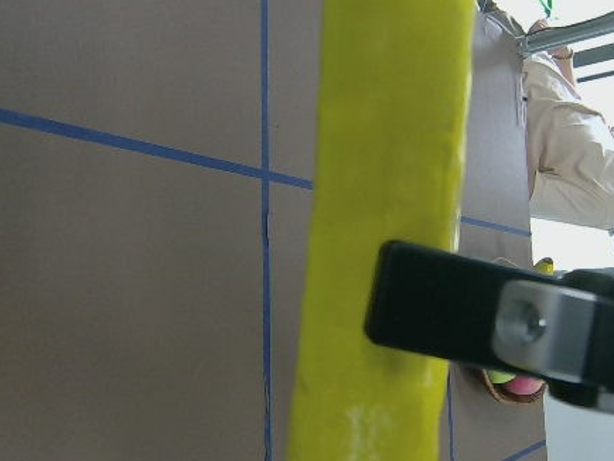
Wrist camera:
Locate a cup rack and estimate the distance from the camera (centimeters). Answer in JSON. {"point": null, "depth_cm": null}
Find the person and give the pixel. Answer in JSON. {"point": [584, 142]}
